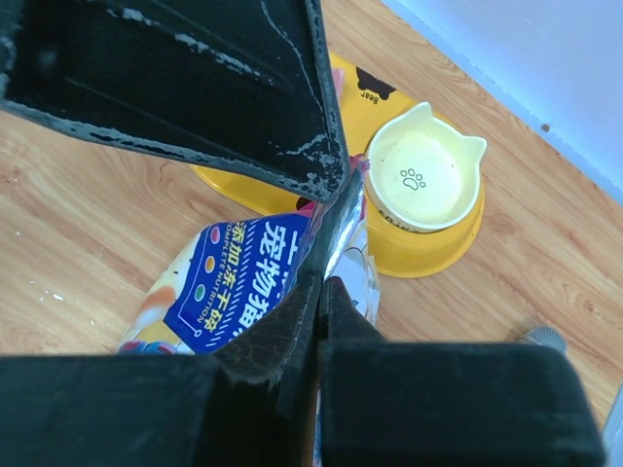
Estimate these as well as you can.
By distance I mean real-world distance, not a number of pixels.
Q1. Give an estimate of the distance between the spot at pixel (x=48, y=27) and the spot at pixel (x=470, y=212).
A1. Between the spot at pixel (x=48, y=27) and the spot at pixel (x=470, y=212), the distance is 43.4 cm.

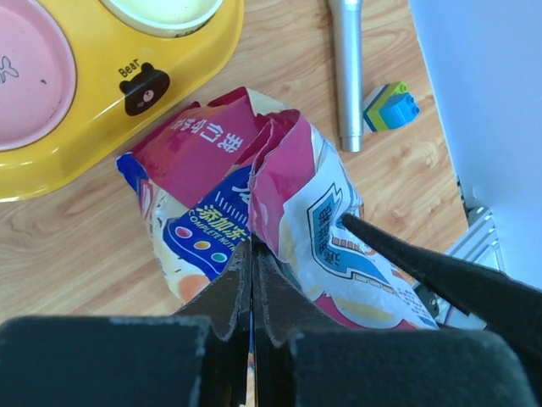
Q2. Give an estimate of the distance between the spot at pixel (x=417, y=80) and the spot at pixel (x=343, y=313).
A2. Between the spot at pixel (x=417, y=80) and the spot at pixel (x=343, y=313), the distance is 49.1 cm.

